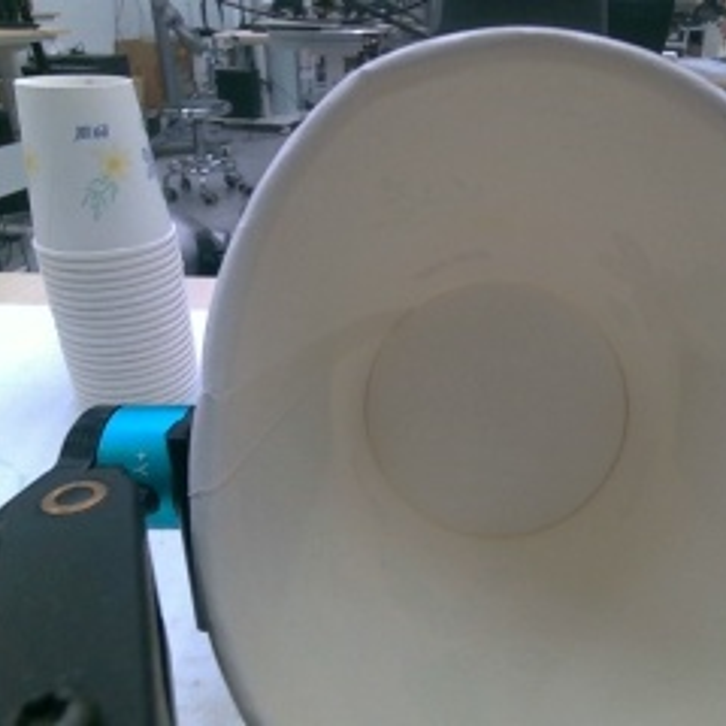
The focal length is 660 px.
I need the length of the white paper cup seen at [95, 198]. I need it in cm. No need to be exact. 8 centimeters.
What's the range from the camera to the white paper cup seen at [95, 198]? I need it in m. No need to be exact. 0.33 meters.
